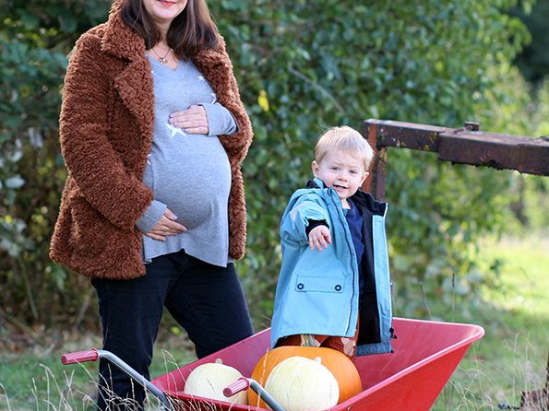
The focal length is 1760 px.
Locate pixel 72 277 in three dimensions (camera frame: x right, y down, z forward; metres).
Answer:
(-1.15, 0.41, 9.96)

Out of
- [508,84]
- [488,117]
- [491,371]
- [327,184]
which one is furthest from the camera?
[508,84]

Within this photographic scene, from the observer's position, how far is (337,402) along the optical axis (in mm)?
4218

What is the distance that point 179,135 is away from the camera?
512 centimetres

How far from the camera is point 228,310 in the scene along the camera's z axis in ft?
17.8

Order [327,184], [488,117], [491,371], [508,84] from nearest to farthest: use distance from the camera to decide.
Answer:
[327,184], [491,371], [488,117], [508,84]

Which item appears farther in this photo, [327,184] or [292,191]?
[292,191]

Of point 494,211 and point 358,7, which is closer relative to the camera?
point 358,7

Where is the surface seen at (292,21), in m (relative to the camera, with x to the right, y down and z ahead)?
(0.09, -0.93, 8.87)

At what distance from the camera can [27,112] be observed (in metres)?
8.83

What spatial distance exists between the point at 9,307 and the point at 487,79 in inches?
120

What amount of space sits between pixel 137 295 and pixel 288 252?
60cm

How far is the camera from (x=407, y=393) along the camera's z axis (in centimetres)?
423

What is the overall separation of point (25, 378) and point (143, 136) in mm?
3405

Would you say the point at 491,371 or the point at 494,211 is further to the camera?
the point at 494,211

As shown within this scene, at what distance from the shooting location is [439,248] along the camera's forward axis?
10435 millimetres

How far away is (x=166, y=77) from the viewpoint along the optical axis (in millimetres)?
5179

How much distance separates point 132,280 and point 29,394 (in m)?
2.80

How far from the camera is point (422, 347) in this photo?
4923mm

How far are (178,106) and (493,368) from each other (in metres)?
4.40

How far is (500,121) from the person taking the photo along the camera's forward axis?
11.1 metres

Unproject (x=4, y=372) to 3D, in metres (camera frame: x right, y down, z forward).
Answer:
(-1.27, 0.79, 8.26)

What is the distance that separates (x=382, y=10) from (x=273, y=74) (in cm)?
87
